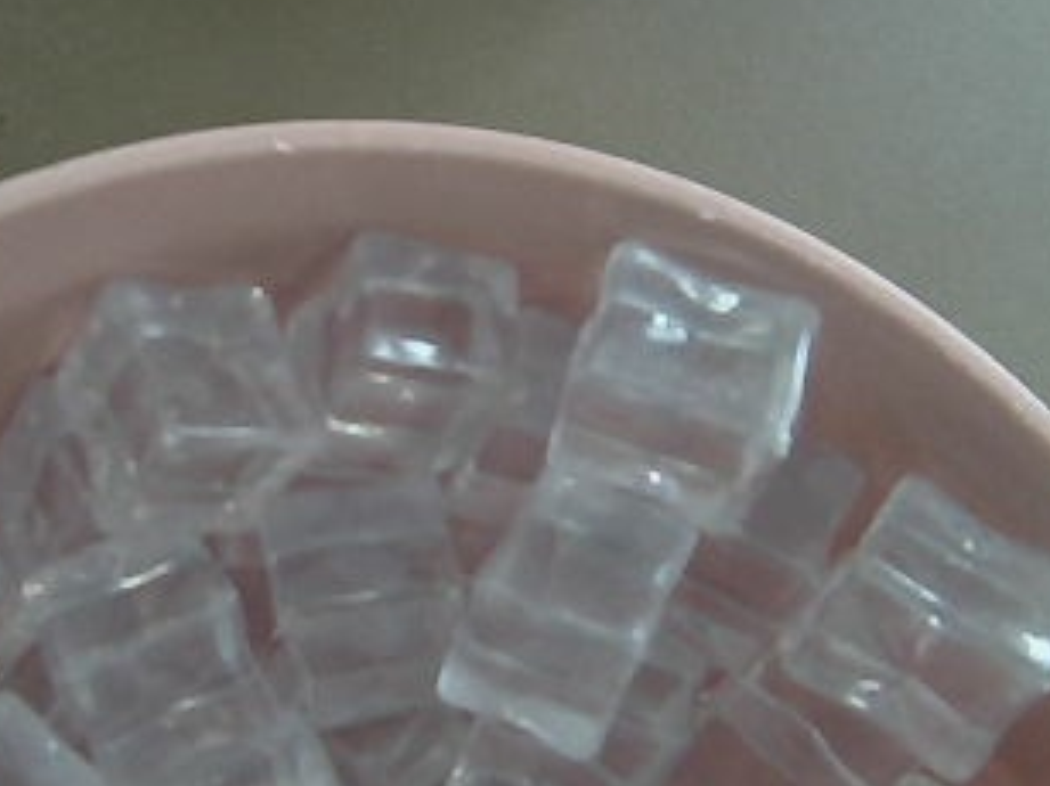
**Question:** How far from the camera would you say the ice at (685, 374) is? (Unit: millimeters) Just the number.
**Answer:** 176

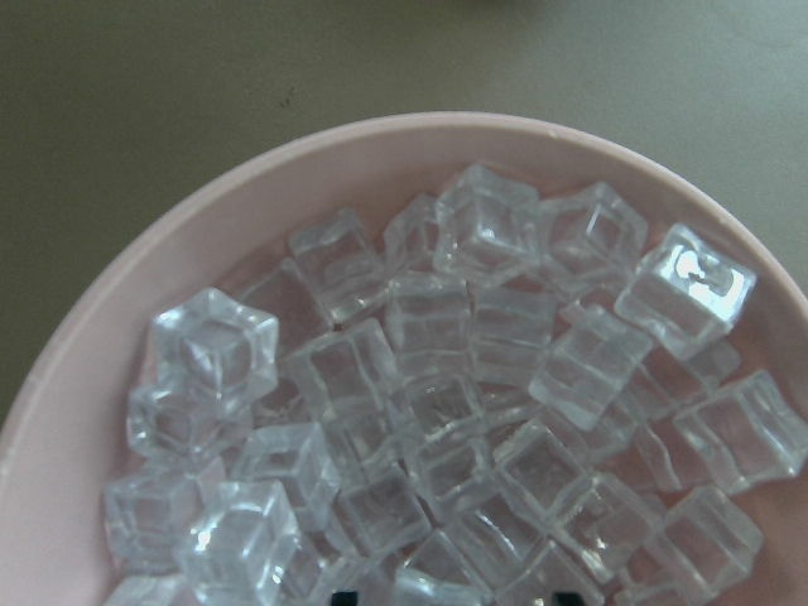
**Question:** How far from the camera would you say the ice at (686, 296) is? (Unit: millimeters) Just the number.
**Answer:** 146

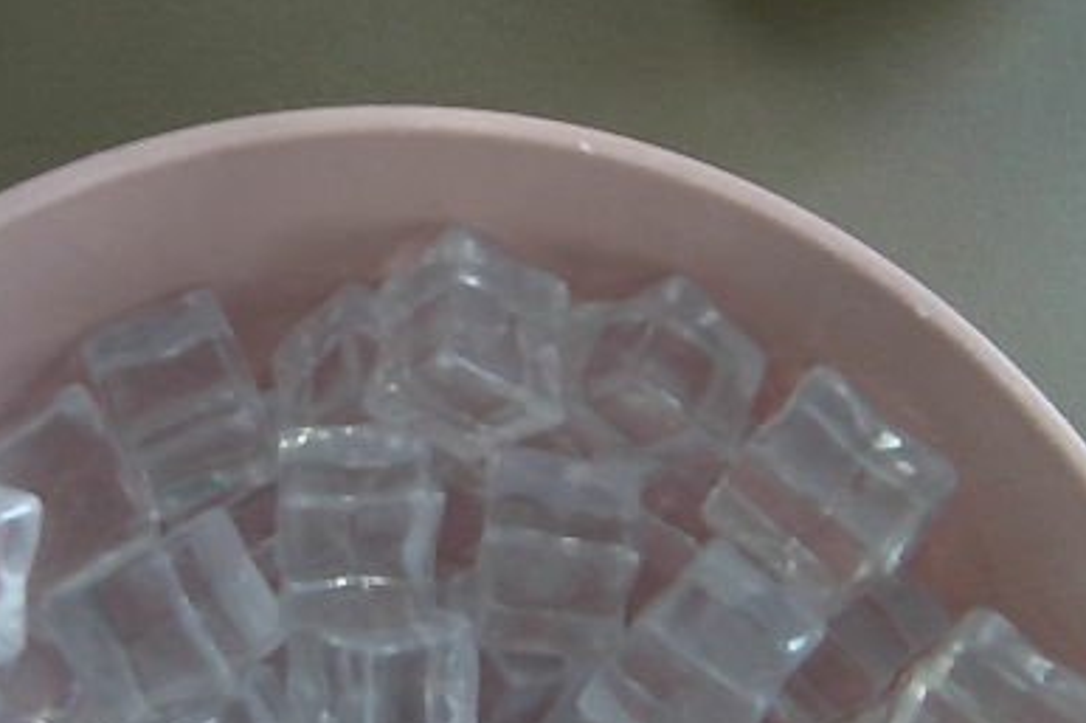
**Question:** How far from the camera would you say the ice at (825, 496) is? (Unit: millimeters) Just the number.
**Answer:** 172

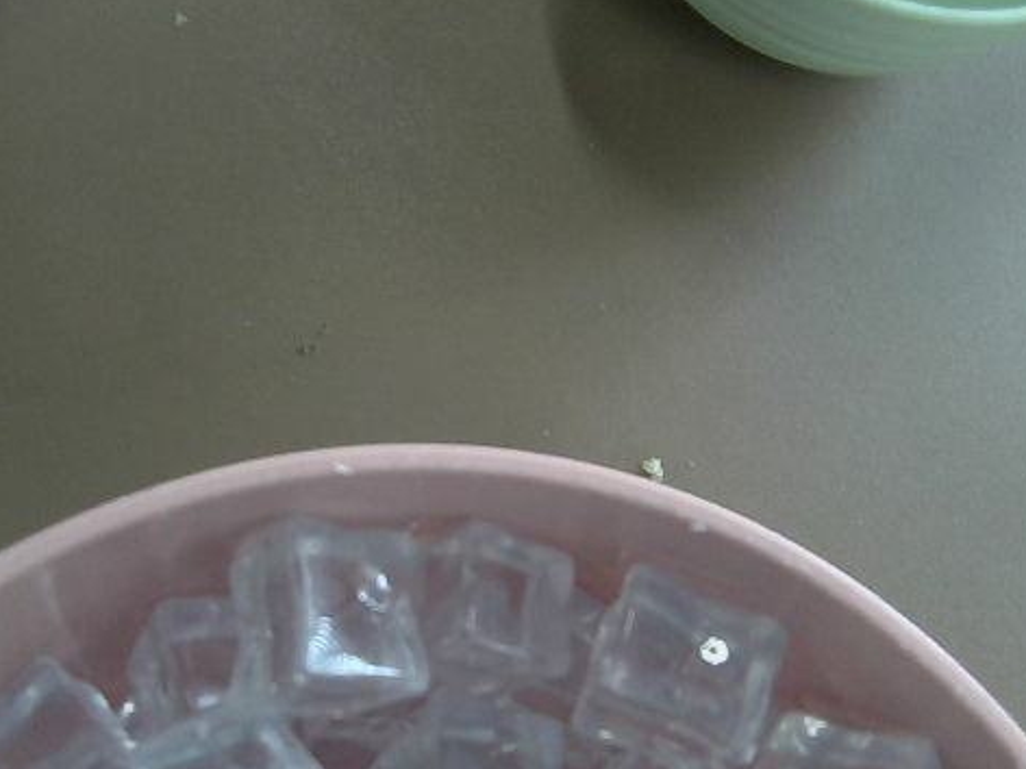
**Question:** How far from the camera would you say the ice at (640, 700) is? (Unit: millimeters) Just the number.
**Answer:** 169

